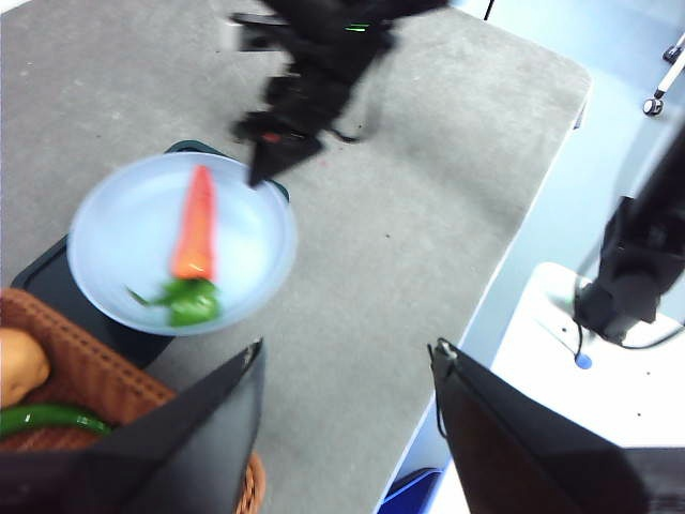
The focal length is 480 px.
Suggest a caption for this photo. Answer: A robot's wrist camera looks down at toy food on a grey table.
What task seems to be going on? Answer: Moving toy food by robot
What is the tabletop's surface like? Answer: Mottled grey, with small dark spots
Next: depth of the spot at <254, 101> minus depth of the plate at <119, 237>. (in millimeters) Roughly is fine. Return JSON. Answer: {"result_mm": 154}
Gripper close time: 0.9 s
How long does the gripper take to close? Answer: The gripper takes 0.9 s to close.
